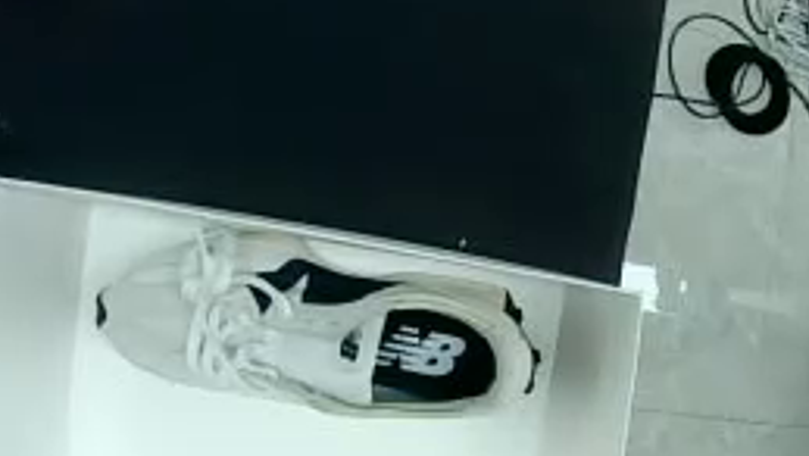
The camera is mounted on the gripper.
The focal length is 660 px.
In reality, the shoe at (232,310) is 8.4 centimetres wide.
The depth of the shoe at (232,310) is 38.3 centimetres.
